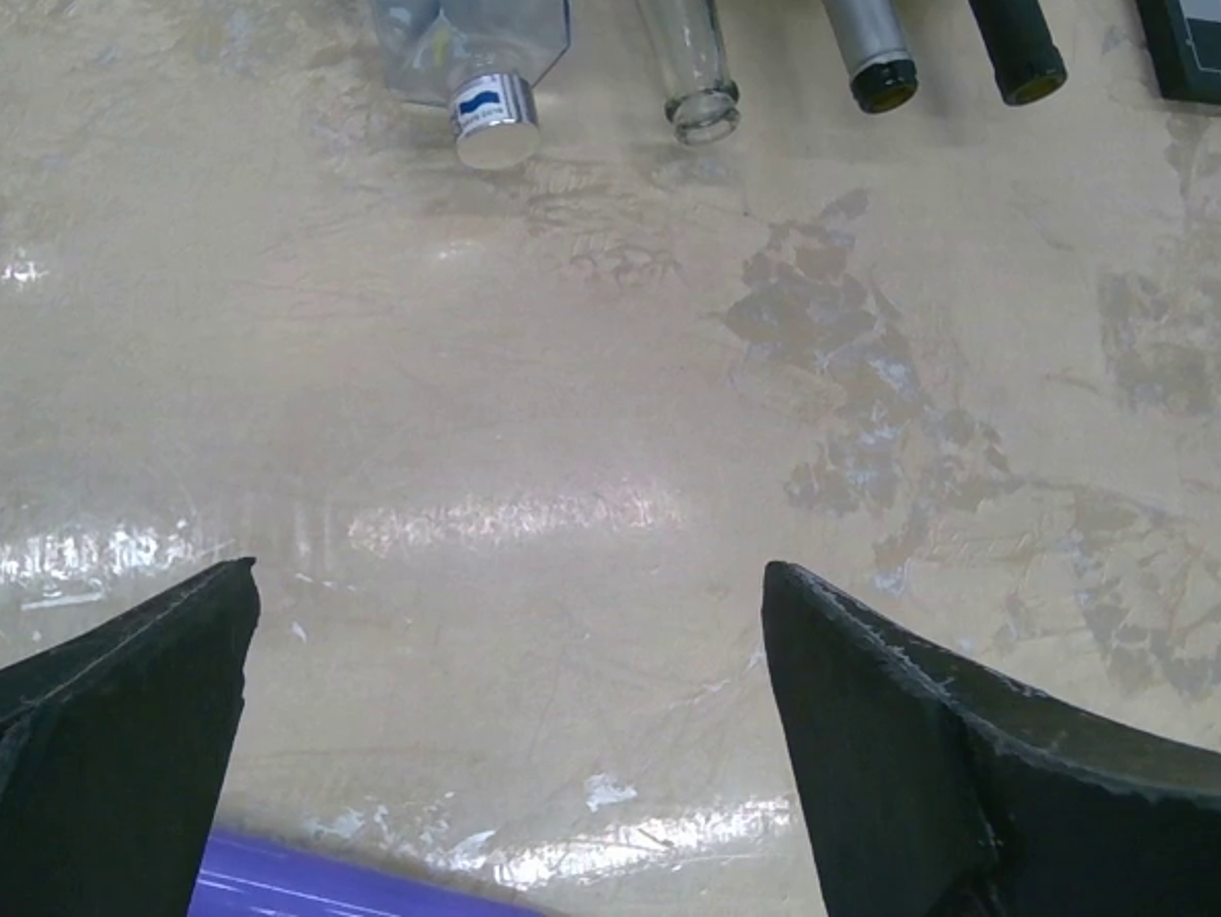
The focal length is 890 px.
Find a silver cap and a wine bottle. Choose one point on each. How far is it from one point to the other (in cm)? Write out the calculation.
Silver cap: pixel (496, 130), depth: about 33.5 cm
Wine bottle: pixel (878, 89), depth: about 40.2 cm
Gap in the image plane: about 17.5 cm
Depth gap = 40.2 - 33.5 = 6.7 cm
Straight-line distance = sqrt(gap in the image plane^2 + depth gap^2) = sqrt(17.5^2 + 6.7^2) = 18.7 cm
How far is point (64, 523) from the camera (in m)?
0.318
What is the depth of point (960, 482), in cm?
42.9
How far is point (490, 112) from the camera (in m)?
0.332
